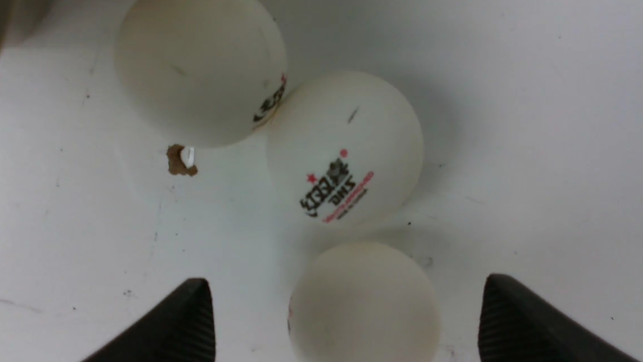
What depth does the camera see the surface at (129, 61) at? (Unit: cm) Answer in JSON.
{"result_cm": 11.3}

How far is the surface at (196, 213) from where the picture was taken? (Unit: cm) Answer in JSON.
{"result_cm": 15.1}

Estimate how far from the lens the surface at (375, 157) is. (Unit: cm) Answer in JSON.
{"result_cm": 11.7}

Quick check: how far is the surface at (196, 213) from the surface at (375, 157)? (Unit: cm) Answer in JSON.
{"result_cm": 6.2}

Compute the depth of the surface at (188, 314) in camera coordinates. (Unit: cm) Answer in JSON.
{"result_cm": 9.9}

